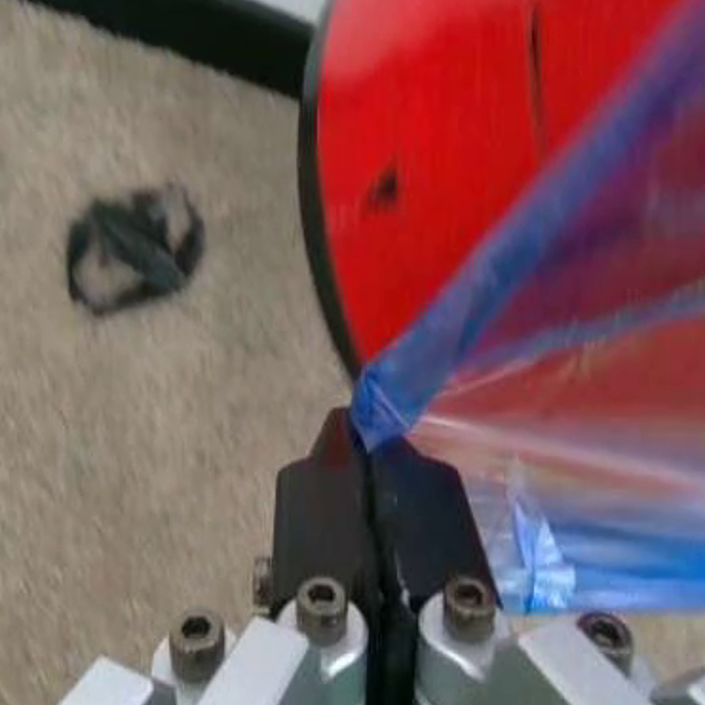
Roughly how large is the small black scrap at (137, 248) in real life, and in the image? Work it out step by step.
Real size ≈ 9.4 cm
Endpoints: (66, 265), (204, 234)
Apparent size = √((204 - 66)² + (265 - 234)²) = 141 px
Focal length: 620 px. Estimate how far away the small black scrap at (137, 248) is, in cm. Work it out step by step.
Distance from the camera = focal length × real size / apparent size = 620 × 9.4 / 141 = 41.3 cm
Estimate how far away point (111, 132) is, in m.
0.424
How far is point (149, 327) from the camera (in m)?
0.399
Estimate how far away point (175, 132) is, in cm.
44.5
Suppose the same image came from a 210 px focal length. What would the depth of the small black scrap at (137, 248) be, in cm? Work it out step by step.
Distance from the camera = focal length × real size / apparent size = 210 × 9.4 / 141 = 14.0 cm
